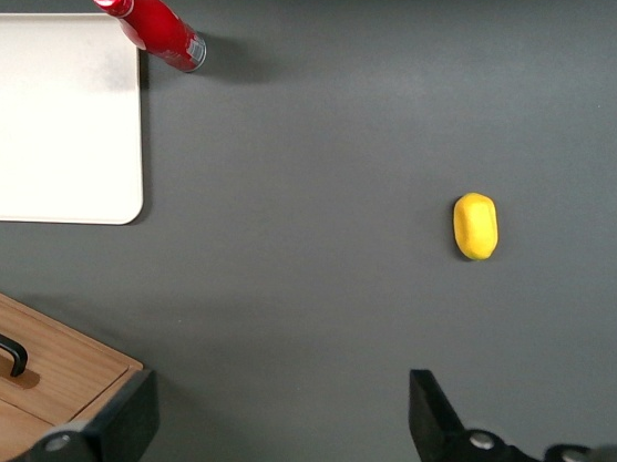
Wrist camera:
Q1. What's the 3D distance the point at (595, 399) to the point at (27, 144) in mm?
A1. 833 mm

Q2. What's the distance from my viewpoint to the point at (593, 81) in mm?
A2. 515 mm

Q3. Give me the depth of the point at (27, 144). I need it in mm.
A3. 560 mm

